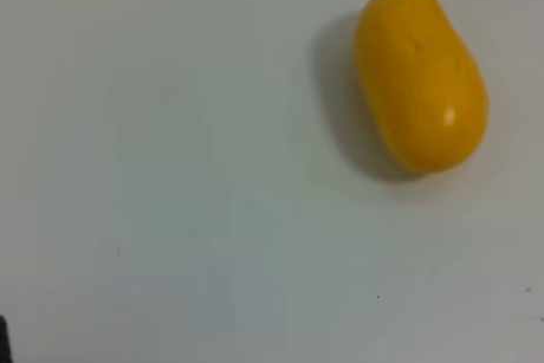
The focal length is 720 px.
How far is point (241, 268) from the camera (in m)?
0.36
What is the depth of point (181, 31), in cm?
43.9
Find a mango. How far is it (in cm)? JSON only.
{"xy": [422, 85], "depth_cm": 35.8}
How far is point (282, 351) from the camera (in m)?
0.34
